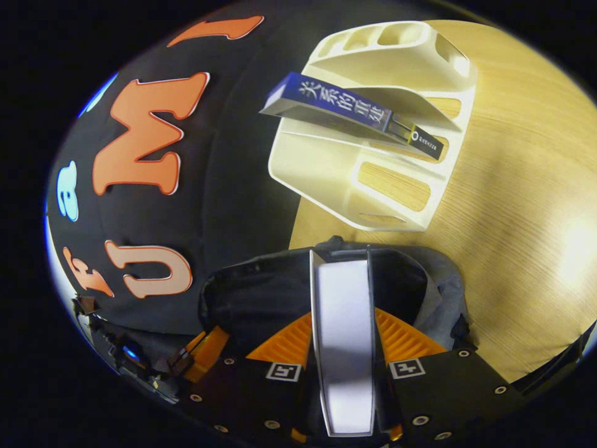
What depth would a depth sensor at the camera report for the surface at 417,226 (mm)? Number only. 245
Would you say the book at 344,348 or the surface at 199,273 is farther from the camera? surface at 199,273
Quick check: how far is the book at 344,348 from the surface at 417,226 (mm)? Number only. 224
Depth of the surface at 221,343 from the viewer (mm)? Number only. 221
